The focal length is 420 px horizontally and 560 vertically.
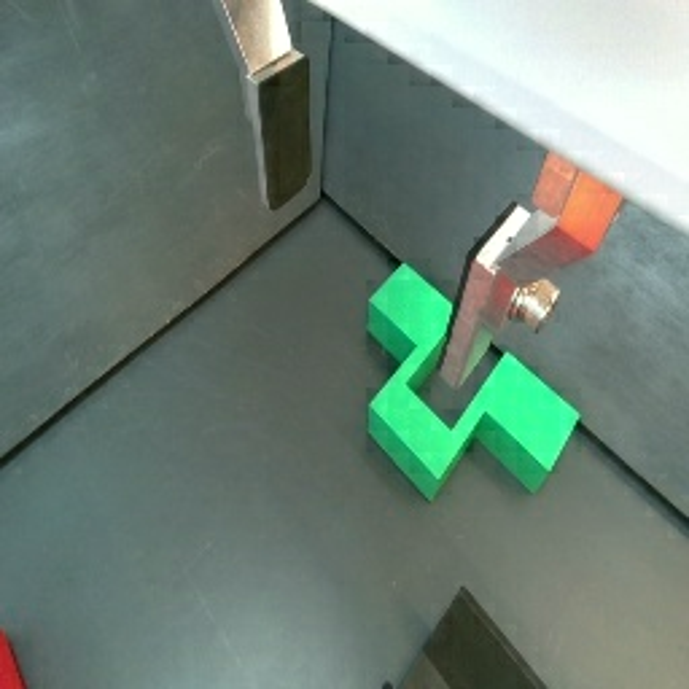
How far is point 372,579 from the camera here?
0.27 m

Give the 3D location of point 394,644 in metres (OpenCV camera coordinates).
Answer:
(0.036, 0.137, 0.257)

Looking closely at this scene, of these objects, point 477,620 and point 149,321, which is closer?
point 477,620

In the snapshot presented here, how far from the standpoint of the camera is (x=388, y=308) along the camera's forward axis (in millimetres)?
339

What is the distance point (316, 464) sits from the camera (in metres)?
0.31

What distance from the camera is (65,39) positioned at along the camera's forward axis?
0.31m

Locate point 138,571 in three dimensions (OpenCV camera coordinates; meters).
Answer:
(-0.130, 0.111, 0.276)

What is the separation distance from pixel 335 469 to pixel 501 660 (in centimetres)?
13.7

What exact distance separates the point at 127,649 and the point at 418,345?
0.803ft

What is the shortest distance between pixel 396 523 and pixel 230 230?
24.0 centimetres

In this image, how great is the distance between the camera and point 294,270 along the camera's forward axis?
15.69 inches

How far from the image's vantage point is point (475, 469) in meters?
0.31

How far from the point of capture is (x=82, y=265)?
324 millimetres

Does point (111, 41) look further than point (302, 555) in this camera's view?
Yes

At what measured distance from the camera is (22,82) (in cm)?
29.7

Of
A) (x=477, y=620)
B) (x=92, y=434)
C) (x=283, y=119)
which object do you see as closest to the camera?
(x=283, y=119)

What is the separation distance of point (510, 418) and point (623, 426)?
0.09 metres

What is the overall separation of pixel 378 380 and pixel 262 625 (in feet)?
0.52

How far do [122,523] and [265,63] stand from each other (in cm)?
25.2

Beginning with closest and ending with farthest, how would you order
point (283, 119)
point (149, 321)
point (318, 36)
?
1. point (283, 119)
2. point (149, 321)
3. point (318, 36)

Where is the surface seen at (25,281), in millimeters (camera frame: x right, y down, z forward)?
(-228, -36, 305)

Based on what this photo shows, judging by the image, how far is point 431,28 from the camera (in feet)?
0.24

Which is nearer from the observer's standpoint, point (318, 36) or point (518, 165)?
point (518, 165)
